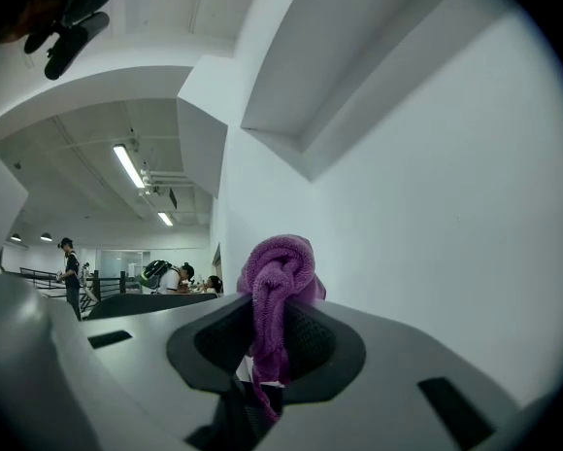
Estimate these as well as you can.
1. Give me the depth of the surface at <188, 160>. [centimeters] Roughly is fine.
Close to 51 cm.
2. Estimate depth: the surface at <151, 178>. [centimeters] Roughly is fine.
The depth is 198 cm.
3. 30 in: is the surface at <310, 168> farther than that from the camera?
no
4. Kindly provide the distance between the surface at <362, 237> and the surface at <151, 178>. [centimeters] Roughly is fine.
About 314 cm.
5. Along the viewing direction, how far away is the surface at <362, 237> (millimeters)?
243 mm.
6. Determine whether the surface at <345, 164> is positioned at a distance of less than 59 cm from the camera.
yes
